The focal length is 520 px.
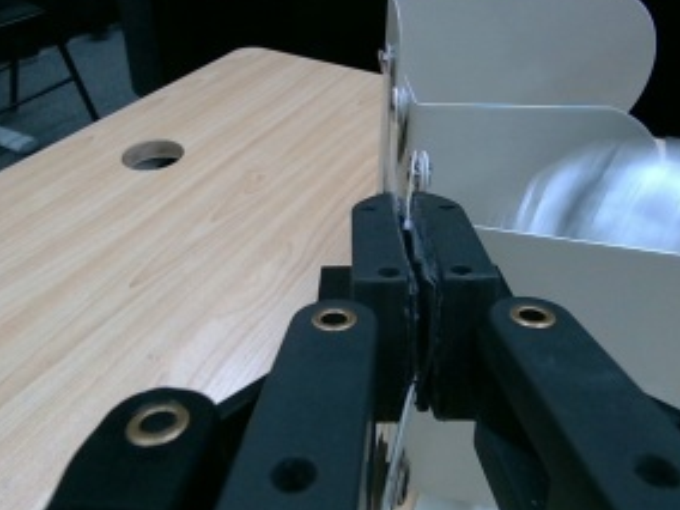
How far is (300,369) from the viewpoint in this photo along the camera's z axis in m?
0.066

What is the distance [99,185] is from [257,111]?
0.546 feet

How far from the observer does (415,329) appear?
0.087m

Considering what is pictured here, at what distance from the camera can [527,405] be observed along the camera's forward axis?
6.3cm

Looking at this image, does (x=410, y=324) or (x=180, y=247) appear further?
(x=180, y=247)

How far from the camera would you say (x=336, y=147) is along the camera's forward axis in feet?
1.489

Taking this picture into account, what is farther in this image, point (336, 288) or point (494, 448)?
point (336, 288)

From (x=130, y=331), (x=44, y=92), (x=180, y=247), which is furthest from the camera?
(x=44, y=92)

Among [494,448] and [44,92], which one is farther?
[44,92]

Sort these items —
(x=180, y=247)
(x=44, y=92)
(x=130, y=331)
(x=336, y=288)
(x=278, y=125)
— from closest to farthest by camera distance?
(x=336, y=288) → (x=130, y=331) → (x=180, y=247) → (x=278, y=125) → (x=44, y=92)

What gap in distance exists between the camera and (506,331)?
72 millimetres

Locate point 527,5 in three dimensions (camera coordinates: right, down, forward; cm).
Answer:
(8.1, -10.7, 21.8)

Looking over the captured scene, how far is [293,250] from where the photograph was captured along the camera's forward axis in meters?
0.350

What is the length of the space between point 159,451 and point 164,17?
4.966 ft

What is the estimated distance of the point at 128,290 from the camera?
0.322 meters

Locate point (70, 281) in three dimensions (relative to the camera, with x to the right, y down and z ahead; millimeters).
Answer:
(-165, 16, 327)

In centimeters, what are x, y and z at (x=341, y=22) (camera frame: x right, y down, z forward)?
(0.4, -49.6, 110.5)

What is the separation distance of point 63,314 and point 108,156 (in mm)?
178

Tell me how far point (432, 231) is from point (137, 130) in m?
0.437

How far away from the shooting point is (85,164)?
43.0 centimetres

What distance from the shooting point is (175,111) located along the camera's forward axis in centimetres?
50.2

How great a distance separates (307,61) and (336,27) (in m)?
0.586

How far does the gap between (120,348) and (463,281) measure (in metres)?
0.254
